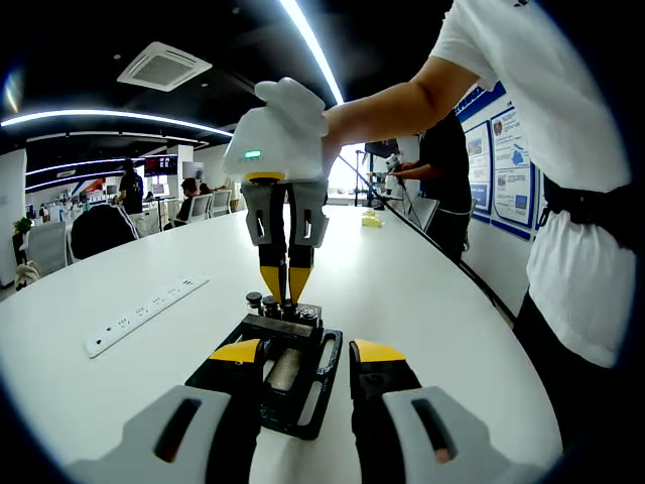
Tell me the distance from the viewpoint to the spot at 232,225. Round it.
Depth: 99cm.
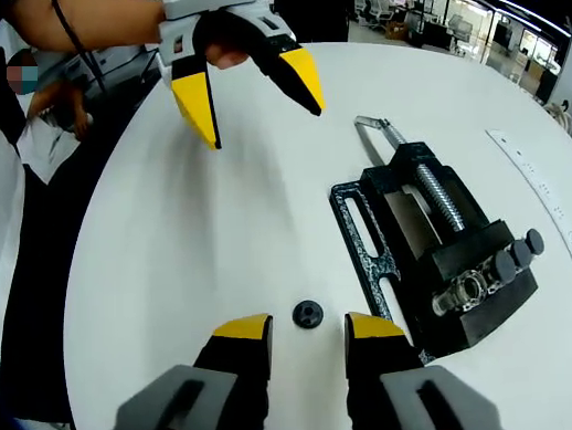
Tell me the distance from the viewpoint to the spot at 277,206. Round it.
Depth: 19cm.
